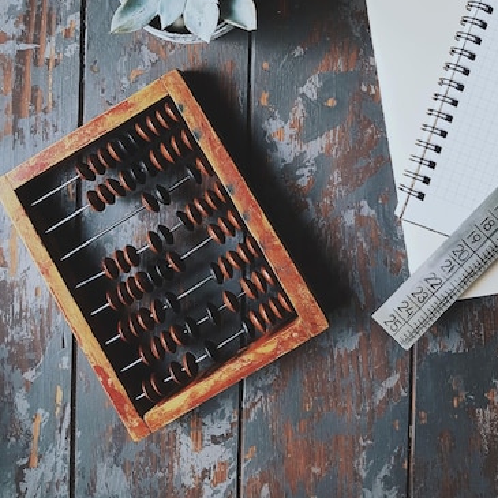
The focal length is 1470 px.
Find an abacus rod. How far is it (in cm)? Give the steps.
Location: (115, 224)
Endpoints: (60, 258), (190, 178)
Size in the image = √((190 - 60)² + (258 - 178)²) = 153 px
Real size ≈ 8.0 cm
Distance from the camera = focal length × real size / size in the image = 1470 × 8.0 / 153 = 76.9 cm
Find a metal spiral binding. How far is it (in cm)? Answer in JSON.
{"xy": [467, 41], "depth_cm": 75.0}
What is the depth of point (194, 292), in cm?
77.6
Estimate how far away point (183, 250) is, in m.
0.778
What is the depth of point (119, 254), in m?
0.761
